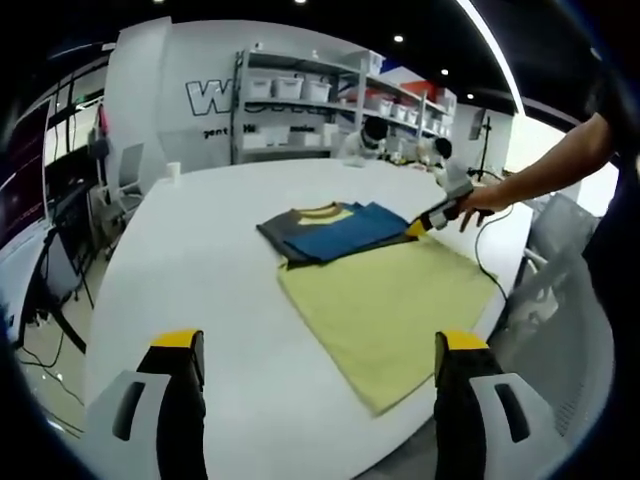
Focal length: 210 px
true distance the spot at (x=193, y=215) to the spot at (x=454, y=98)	6.08 m.
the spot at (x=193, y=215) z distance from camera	0.46 m.
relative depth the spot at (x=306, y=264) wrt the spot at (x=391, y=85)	-2.14 m.
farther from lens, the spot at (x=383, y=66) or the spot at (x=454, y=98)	The spot at (x=454, y=98).
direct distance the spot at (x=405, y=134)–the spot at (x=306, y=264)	4.25 m.
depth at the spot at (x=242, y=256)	0.34 m.
